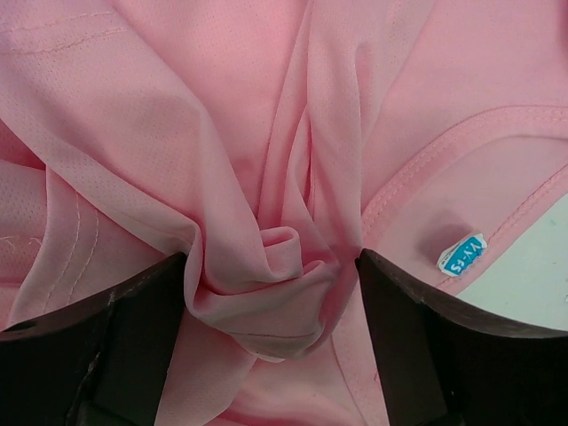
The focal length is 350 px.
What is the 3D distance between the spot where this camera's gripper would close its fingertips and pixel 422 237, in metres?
0.07

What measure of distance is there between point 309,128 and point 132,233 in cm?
7.1

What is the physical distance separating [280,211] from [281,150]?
0.02 metres

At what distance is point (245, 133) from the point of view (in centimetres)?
12.7

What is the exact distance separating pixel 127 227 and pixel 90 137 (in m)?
0.03

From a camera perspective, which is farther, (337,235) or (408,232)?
(408,232)

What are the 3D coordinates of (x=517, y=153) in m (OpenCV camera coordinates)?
(0.106, -0.028, 0.158)

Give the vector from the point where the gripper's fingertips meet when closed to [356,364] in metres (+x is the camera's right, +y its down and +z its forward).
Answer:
(0.037, 0.048, 0.009)

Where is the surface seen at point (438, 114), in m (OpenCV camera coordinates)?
(0.064, -0.043, 0.146)

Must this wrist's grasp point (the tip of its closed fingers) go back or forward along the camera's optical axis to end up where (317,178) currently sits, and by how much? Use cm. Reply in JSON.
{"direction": "back", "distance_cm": 2.0}

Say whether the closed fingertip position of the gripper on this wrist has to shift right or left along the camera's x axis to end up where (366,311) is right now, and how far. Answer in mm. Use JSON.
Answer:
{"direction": "right", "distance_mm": 38}

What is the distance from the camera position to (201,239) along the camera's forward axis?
0.383ft

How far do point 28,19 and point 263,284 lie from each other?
0.11 m

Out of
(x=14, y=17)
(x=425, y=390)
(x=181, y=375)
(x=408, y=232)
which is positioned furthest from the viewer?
(x=408, y=232)

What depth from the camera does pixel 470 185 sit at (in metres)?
0.16

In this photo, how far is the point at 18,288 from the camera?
0.12m

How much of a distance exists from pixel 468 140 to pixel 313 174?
7.5 centimetres

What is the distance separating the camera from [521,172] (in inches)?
6.33

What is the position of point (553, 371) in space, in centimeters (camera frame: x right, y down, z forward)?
(3.6, 2.1, 4.7)

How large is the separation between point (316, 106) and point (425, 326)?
0.08m

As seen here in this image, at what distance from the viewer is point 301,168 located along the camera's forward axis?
0.13m

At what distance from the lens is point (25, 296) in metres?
0.11

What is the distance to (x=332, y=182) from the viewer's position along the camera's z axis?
0.13 metres

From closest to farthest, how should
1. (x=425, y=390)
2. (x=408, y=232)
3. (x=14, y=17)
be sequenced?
1. (x=425, y=390)
2. (x=14, y=17)
3. (x=408, y=232)

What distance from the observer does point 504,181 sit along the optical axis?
6.33 inches

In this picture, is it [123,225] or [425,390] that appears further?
[123,225]

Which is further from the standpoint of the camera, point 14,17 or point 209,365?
point 209,365
